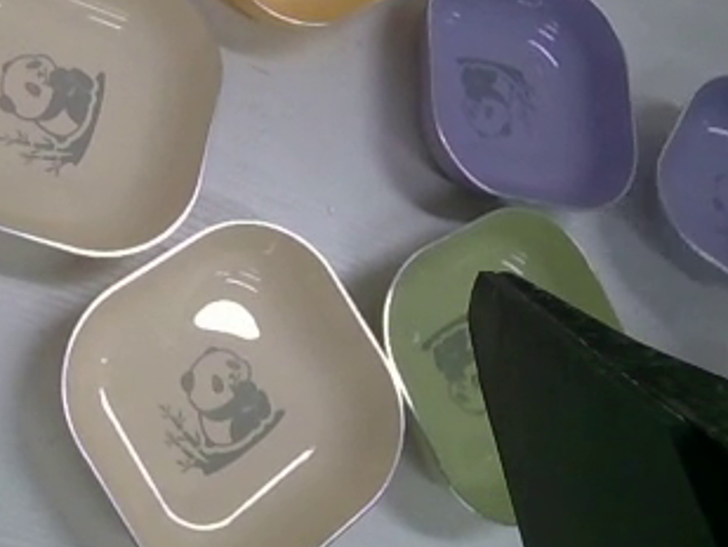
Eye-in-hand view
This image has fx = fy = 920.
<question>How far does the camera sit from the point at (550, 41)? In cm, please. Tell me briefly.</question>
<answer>57.0 cm.</answer>
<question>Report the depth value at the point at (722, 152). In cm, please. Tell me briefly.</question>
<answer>Somewhere near 61.8 cm.</answer>
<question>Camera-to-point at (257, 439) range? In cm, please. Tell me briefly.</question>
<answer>Its depth is about 43.3 cm.</answer>
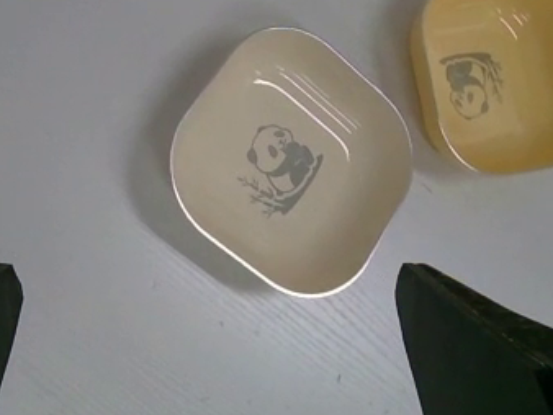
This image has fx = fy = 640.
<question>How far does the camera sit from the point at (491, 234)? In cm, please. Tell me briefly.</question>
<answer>47.9 cm.</answer>
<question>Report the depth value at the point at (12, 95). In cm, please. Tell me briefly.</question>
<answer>Somewhere near 34.1 cm.</answer>
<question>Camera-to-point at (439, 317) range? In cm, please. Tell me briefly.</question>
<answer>Its depth is about 12.7 cm.</answer>
